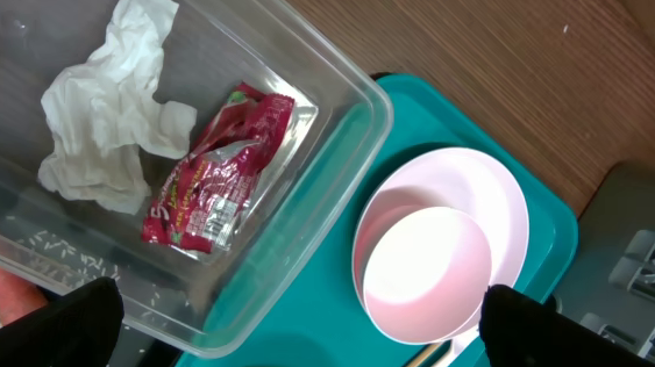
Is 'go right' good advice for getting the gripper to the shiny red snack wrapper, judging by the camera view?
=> No
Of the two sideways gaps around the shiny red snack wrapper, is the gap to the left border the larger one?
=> No
